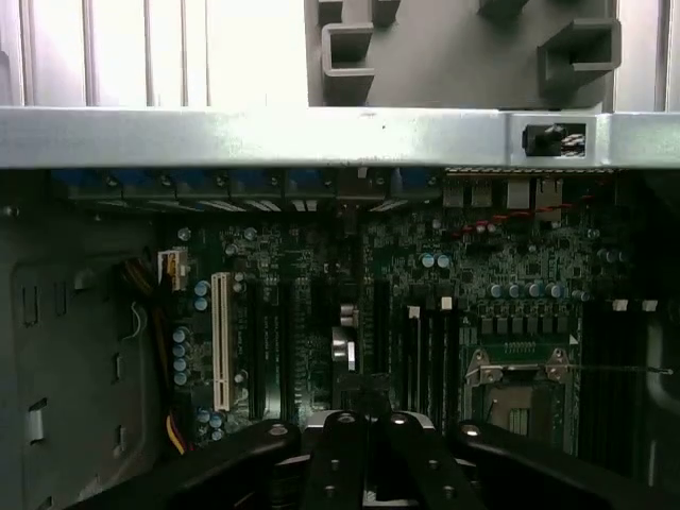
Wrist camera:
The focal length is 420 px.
* **pixel 517,344 range from camera:** 282 mm
* **pixel 30,251 range from camera:** 147 mm
* **pixel 608,220 range from camera:** 282 mm
